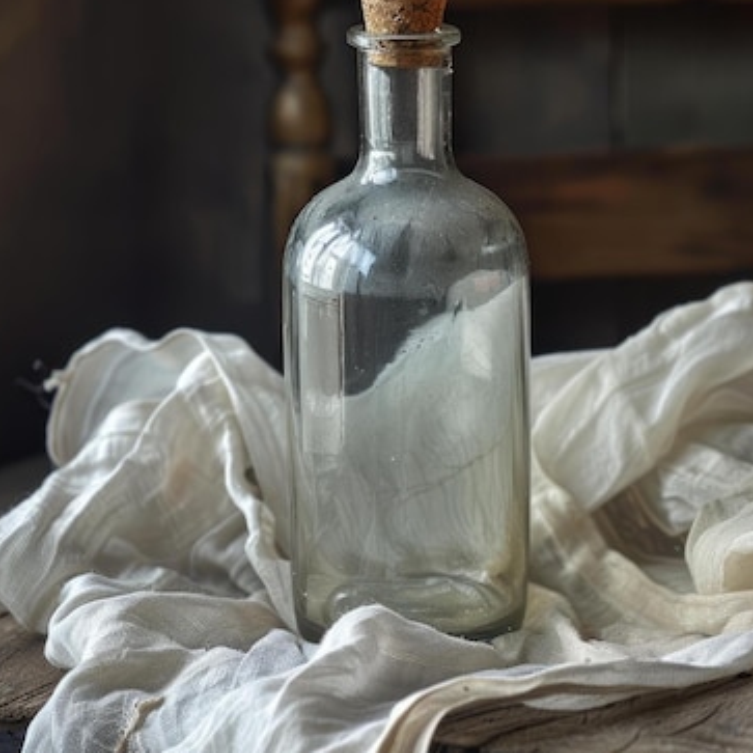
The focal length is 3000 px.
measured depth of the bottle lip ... 39.7in
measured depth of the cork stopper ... 39.6in
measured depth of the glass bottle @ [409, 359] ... 41.0in
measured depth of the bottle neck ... 40.5in
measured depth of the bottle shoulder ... 40.6in
